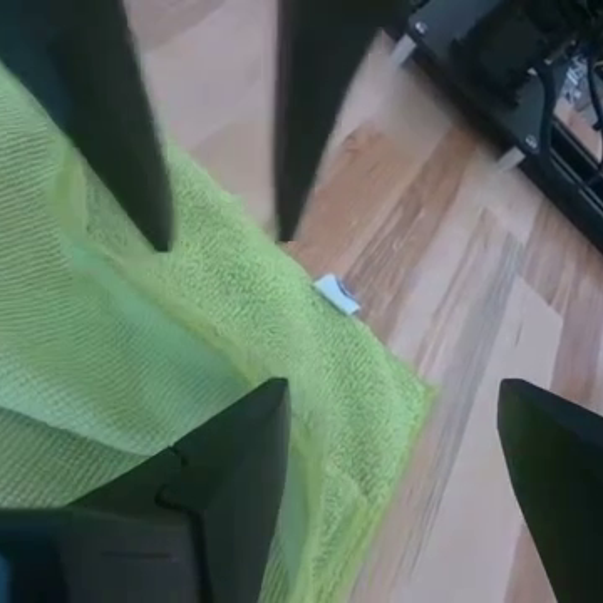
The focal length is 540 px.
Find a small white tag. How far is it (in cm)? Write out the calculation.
Position in the image: (337, 293)
Edges: (319, 276), (357, 314)
Apparent span = √((357 - 319)² + (314 - 276)²) = 54 px
True span ≈ 2.3 cm
Depth = focal length × true span / apparent span = 540 × 2.3 / 54 = 23.0 cm
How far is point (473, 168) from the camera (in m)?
0.361
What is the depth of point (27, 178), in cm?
17.9
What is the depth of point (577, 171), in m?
0.426
